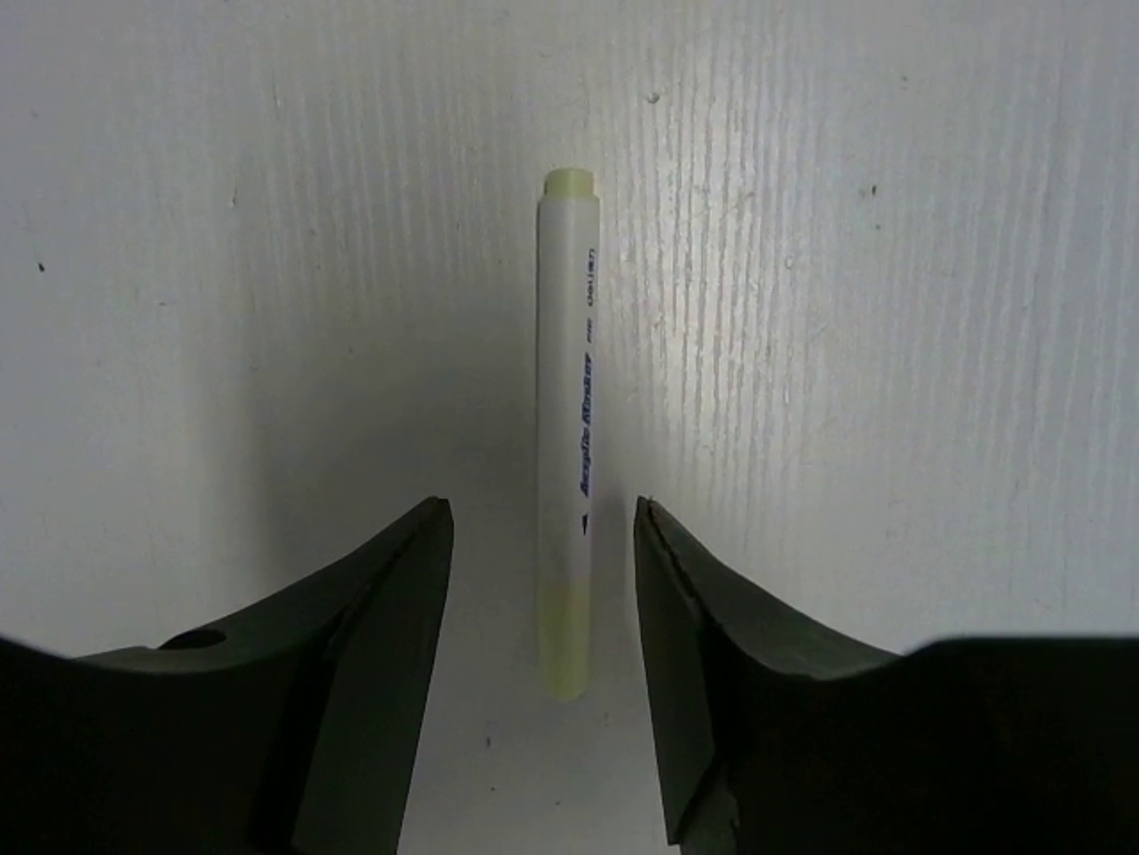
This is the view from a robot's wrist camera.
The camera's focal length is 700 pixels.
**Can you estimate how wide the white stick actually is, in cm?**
1.3 centimeters

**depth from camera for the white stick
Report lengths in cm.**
15.6 centimeters

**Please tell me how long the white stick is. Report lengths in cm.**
12.8 centimeters

